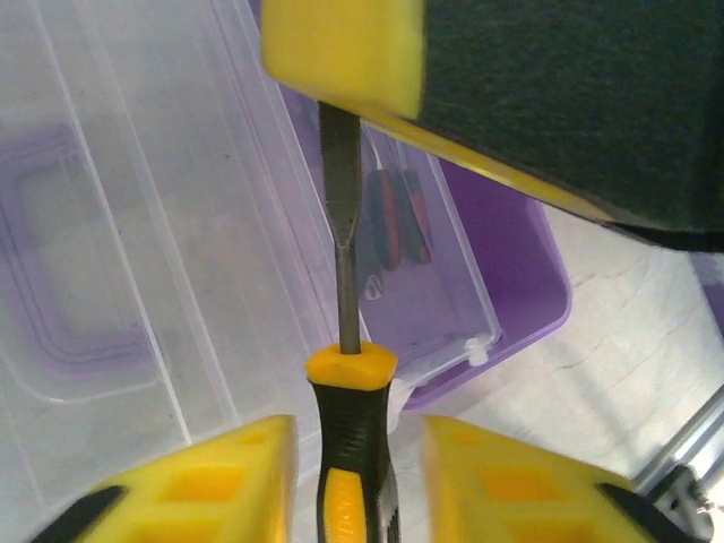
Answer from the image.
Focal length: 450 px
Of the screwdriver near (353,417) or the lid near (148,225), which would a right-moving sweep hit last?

the screwdriver

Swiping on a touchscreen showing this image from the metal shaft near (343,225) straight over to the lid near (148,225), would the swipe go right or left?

left

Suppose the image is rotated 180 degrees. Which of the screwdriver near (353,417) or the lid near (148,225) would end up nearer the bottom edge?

the lid

